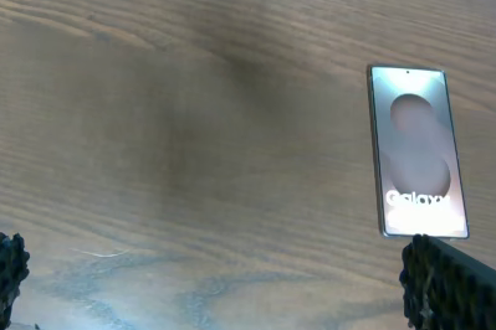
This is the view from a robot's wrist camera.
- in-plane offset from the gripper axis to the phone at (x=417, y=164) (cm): 18.9 right, 13.3 down
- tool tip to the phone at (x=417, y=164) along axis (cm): 24.7
